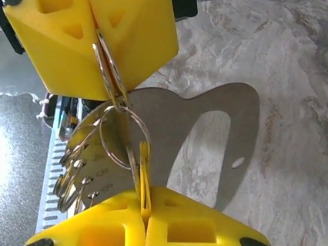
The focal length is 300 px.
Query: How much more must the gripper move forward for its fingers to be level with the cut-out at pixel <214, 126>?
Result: 12.3 inches forward.
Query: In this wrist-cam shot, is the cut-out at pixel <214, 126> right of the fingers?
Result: Yes.
